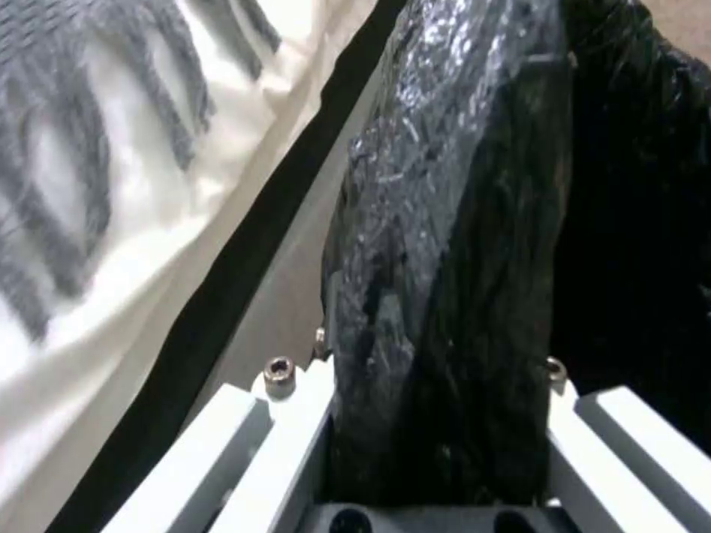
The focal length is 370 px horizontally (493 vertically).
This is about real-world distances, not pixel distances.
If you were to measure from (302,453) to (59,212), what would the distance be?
0.756ft

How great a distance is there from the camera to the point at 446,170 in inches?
2.48

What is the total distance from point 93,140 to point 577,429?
277 mm

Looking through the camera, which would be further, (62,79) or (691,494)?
(62,79)

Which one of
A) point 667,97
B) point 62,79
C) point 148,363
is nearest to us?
point 667,97

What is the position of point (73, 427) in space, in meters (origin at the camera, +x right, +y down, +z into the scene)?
(-0.182, 0.078, 0.233)

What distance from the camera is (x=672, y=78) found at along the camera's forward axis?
0.535 feet

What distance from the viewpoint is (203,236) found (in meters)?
0.316

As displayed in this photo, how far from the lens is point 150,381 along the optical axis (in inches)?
12.65

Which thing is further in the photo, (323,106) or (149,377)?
(323,106)

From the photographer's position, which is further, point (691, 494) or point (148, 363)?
point (148, 363)

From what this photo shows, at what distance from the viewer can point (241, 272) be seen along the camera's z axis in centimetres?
41.8

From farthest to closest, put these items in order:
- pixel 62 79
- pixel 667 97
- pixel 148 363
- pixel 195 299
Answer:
pixel 195 299 > pixel 148 363 > pixel 62 79 > pixel 667 97

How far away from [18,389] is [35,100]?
123 mm

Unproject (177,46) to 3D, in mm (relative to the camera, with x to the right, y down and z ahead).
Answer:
(-134, -124, 273)

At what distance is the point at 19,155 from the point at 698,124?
347mm

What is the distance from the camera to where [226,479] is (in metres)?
0.071

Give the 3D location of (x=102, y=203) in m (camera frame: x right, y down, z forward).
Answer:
(-0.166, -0.031, 0.238)

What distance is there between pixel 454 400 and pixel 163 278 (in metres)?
0.273

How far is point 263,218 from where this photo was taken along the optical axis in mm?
446

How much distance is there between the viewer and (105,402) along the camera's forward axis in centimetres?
25.6

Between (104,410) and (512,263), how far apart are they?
0.956 ft

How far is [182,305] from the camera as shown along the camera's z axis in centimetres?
32.6
